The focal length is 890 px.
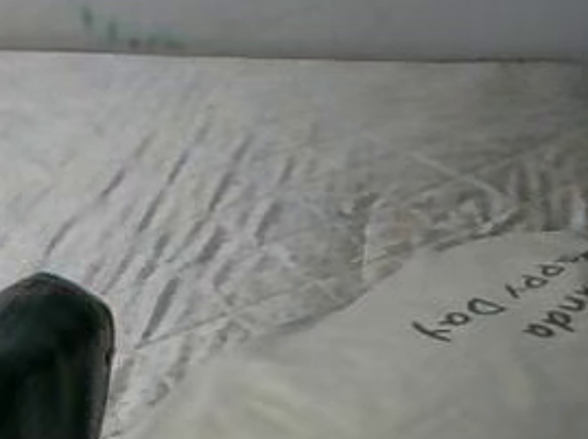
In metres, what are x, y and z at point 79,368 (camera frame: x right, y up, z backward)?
(-0.022, -0.015, -0.091)

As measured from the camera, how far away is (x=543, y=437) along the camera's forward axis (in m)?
0.418

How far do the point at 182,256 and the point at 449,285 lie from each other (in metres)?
0.407

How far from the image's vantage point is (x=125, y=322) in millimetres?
807

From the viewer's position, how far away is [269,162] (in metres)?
1.101

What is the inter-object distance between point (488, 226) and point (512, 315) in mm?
444

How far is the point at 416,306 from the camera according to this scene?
53.3 cm

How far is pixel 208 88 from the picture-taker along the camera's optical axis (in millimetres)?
1335

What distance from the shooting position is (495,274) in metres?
0.572

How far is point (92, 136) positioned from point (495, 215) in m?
0.545

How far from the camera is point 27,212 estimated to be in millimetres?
1005

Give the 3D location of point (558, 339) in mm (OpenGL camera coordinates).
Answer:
(146, -67, -483)

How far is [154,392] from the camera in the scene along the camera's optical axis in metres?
0.721

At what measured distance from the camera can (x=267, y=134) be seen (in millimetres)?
1178

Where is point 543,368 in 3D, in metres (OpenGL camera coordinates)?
(0.132, -0.079, -0.462)

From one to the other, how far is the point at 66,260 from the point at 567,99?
72.1 centimetres

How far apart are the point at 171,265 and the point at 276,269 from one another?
106 millimetres
